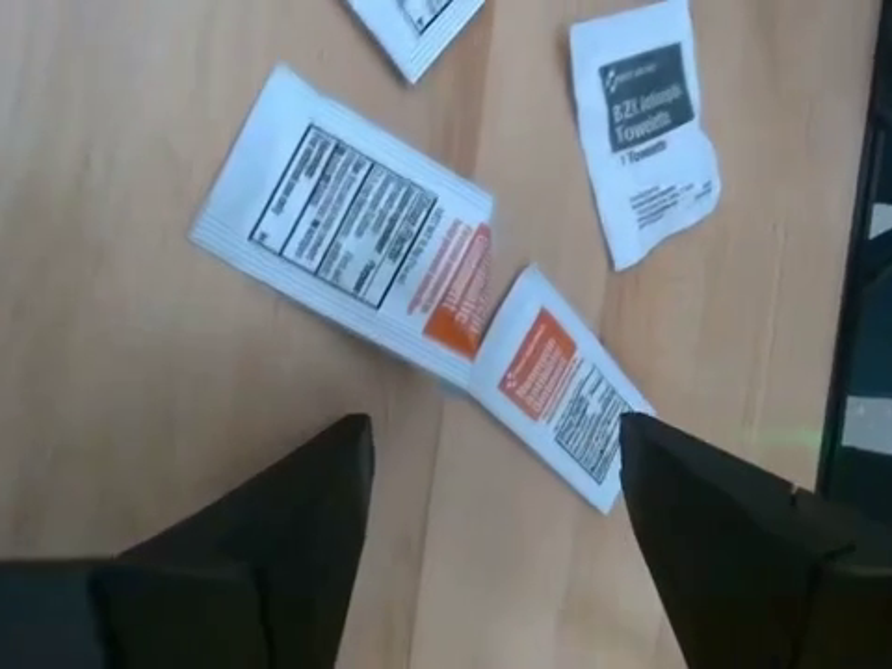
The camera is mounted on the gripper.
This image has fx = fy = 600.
Operator: From the camera's view, does the white packet located at x=339, y=216 sit to the right or to the left of the orange-printed packet located at x=554, y=389?
Robot: left
Operator: As the frame is displayed, does the white packet located at x=339, y=216 sit down or up from the orange-printed packet located at x=554, y=389?
Robot: up
